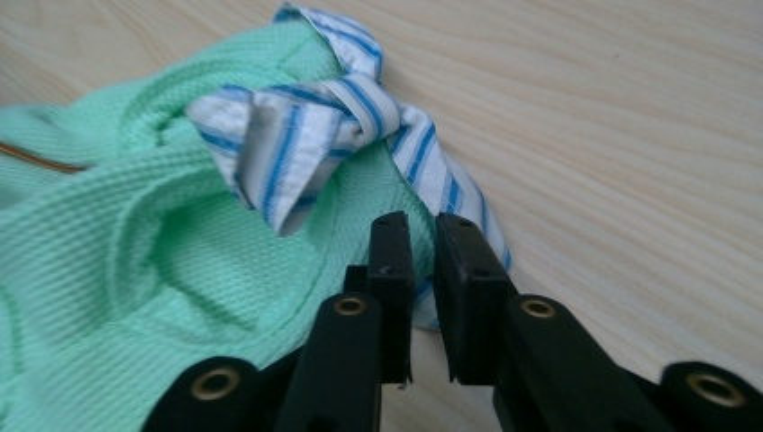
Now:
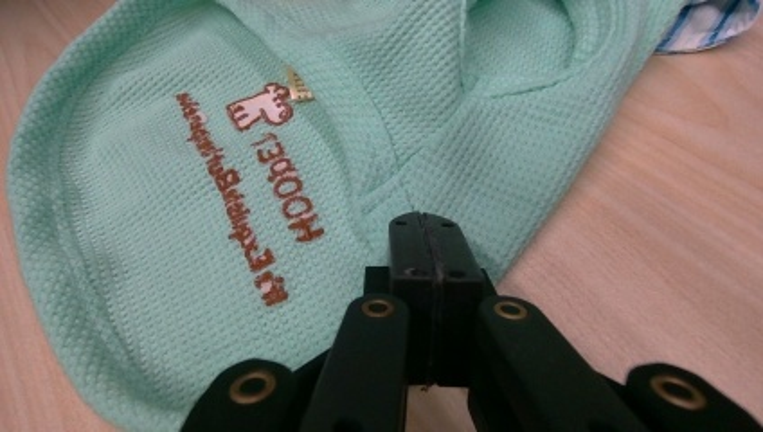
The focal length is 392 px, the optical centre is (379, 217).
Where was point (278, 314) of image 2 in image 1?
out of view
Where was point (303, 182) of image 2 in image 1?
out of view
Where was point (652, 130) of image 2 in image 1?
hidden
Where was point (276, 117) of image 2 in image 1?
out of view
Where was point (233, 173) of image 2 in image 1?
out of view
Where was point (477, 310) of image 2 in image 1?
on the gripper
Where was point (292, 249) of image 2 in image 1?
out of view
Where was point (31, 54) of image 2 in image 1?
out of view
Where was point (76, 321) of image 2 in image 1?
out of view
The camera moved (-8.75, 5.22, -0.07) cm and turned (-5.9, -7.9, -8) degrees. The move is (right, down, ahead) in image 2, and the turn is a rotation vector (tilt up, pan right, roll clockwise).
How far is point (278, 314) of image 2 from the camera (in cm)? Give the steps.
Same point in image 1: out of view, so can't triangulate
Estimated depth ≈ 9.9 cm
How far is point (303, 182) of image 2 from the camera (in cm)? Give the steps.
Same point in image 1: out of view, so can't triangulate
Estimated depth ≈ 12.1 cm
